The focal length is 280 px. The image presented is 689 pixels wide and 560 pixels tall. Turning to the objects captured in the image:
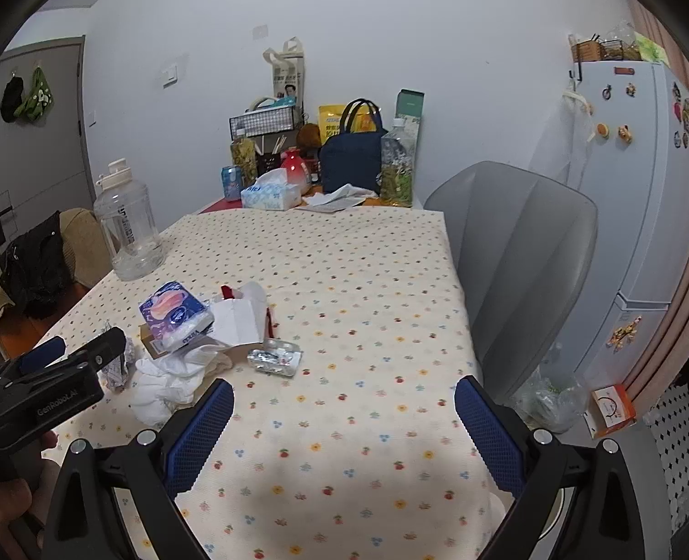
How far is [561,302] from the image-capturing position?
373 millimetres

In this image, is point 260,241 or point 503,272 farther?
point 503,272

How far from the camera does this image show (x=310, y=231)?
56.2 centimetres

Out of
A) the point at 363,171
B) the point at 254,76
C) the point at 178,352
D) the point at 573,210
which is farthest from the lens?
the point at 254,76

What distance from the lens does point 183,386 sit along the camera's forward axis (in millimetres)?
218

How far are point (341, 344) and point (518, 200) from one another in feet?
1.813

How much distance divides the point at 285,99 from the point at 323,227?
0.639m

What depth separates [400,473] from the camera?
17.0cm

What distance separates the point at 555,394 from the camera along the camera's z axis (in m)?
0.743

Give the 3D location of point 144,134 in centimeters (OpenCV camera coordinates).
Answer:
(-102.4, -77.4, 103.1)

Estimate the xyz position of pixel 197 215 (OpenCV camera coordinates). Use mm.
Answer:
(-426, -195, 726)

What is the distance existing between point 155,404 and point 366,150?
28.73 inches

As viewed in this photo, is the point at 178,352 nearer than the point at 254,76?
Yes

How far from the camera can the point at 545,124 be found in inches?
32.01

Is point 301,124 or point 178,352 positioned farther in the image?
point 301,124

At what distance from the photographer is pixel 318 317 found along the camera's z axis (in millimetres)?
333

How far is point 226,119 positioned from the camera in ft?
3.251

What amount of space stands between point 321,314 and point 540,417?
1000 mm

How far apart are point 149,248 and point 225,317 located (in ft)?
1.129

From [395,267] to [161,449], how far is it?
40.3 cm

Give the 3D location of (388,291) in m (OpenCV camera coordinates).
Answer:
(0.059, 0.015, 0.377)

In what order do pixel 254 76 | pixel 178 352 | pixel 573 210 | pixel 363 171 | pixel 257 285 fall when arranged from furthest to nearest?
pixel 254 76 → pixel 363 171 → pixel 573 210 → pixel 257 285 → pixel 178 352

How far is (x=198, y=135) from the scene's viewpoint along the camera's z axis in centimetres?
103.3
